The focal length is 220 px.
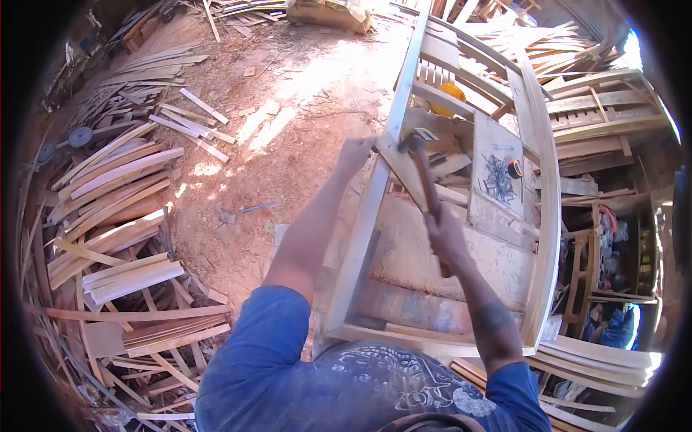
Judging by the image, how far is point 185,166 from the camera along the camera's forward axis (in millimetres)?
1208

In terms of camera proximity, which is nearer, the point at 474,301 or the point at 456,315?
the point at 474,301

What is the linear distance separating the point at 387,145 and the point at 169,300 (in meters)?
1.571

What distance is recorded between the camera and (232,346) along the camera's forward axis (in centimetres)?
17.6

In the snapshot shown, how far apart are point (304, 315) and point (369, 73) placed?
2030 millimetres

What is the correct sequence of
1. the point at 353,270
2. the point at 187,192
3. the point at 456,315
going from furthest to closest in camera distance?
the point at 187,192
the point at 456,315
the point at 353,270

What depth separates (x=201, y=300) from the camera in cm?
113.8

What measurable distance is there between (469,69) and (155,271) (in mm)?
3433

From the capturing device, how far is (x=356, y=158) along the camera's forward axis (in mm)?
461

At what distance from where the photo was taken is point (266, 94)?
146.9 cm

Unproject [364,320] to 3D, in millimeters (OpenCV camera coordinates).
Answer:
(28, 219, 461)

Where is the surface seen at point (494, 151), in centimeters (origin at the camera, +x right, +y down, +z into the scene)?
(57.7, -28.8, 72.9)

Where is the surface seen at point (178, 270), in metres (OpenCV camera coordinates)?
(-1.064, 0.291, 1.025)

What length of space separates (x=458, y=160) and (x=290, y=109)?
1241 millimetres

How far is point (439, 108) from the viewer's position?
1105mm

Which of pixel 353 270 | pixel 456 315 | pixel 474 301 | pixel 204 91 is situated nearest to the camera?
pixel 474 301

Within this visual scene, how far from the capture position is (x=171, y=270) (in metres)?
0.960

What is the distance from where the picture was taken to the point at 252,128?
1.380 metres

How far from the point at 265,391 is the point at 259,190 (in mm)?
1355

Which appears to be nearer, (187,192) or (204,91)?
(187,192)

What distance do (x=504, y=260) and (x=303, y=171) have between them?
4.151 ft

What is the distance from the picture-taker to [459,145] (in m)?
1.050
